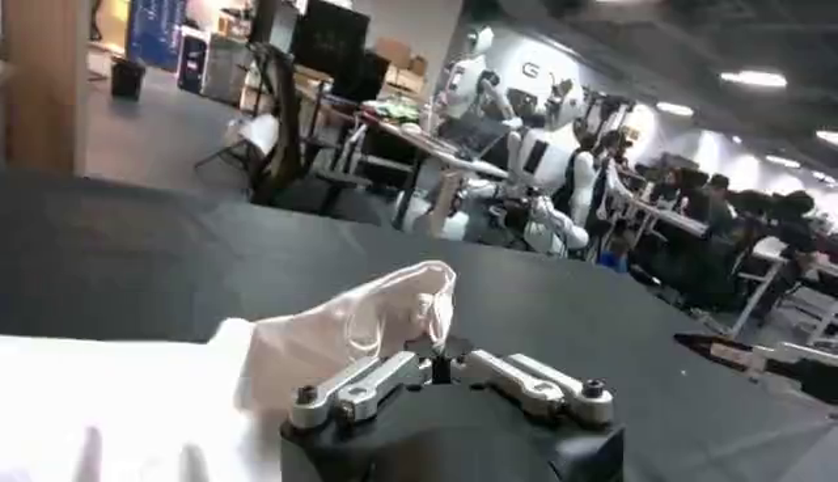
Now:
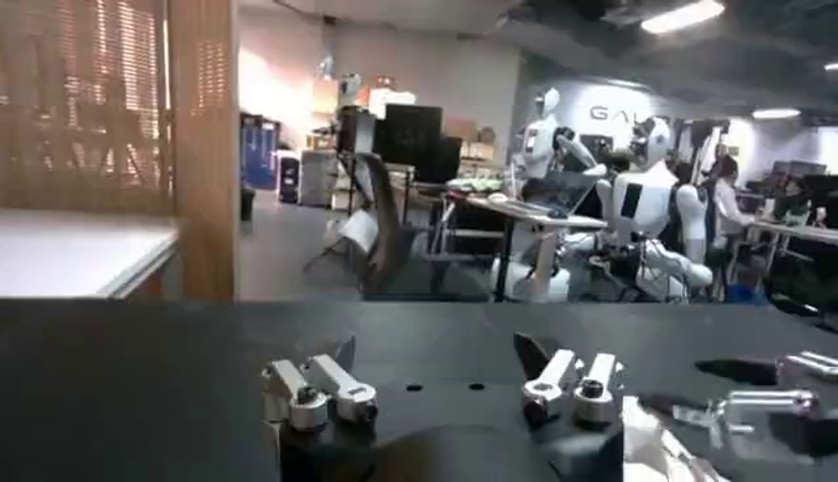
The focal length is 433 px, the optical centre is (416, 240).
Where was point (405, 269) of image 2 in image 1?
[299, 182]
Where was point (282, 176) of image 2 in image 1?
[184, 57]
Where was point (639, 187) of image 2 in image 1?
[545, 146]
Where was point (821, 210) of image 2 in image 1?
[685, 199]
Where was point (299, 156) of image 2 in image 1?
[207, 39]
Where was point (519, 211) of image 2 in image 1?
[429, 145]
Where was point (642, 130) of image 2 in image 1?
[559, 89]
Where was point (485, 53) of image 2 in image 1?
out of view
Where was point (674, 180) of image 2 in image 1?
[577, 145]
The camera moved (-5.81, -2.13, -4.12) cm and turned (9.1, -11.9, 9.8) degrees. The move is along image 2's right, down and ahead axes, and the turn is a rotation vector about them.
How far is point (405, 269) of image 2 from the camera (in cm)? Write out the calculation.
Same point in image 1: (299, 182)
Lens distortion: small
Corrected for the turn = (299, 182) rotated by (-9.1, 11.9, -9.8) degrees = (390, 264)
Disparity in x = 390 − 405 = -15 px
Pixels from centre = 390 − 416 = -26 px
Depth = (focal length × move right − pixels from centre × move ahead) / disparity = (433 × (-5.81) − (-26) × (-4.12)) / (-15) = (-2515.73 − 107.12) / (-15) = -2622.85 / (-15) = 174.9 cm
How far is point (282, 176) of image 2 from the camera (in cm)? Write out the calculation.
Same point in image 1: (184, 57)
Lens distortion: small
Corrected for the turn = (184, 57) rotated by (-9.1, 11.9, -9.8) degrees = (278, 174)
Disparity in x = 278 − 282 = -4 px, too small to triangulate
Depth by eye ≈ 590.4 cm
